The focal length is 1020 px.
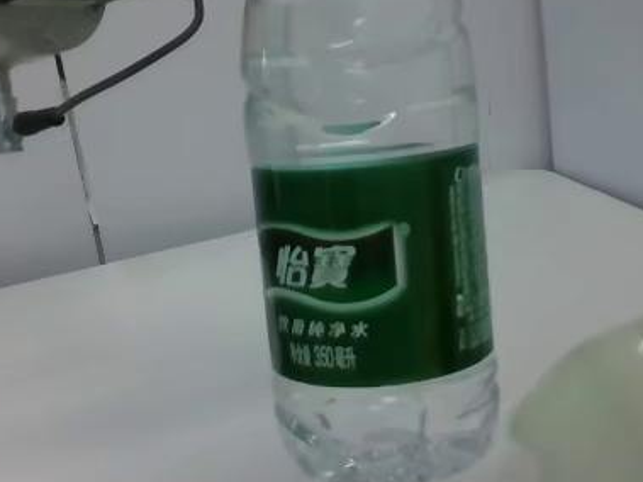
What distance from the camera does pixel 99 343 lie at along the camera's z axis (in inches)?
24.50

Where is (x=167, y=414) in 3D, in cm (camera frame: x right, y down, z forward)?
(-7.9, 8.8, 53.0)

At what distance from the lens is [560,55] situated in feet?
2.573

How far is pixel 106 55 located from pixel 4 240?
15.3cm

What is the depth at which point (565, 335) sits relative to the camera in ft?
1.830

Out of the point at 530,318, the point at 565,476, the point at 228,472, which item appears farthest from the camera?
the point at 530,318

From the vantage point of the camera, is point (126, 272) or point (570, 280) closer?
point (570, 280)

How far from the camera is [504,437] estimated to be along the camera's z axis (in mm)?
470

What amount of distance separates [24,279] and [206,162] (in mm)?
158

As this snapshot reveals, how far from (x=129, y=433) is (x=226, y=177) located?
1.001 feet

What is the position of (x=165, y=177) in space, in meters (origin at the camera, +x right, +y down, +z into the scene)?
(-0.118, -0.048, 0.774)

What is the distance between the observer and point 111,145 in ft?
2.472

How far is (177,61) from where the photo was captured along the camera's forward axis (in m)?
0.744

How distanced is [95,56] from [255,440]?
13.68 inches

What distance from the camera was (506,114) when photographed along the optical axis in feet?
2.703

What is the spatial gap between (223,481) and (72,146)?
355mm

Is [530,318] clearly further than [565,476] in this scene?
Yes

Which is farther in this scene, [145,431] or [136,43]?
[136,43]

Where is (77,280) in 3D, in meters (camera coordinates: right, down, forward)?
(-0.172, 0.028, 0.729)

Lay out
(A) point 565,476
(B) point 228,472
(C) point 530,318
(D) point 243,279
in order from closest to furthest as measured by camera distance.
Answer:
(A) point 565,476
(B) point 228,472
(C) point 530,318
(D) point 243,279

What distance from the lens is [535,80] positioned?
32.24 inches

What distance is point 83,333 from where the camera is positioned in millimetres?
641

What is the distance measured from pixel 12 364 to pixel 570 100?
451mm
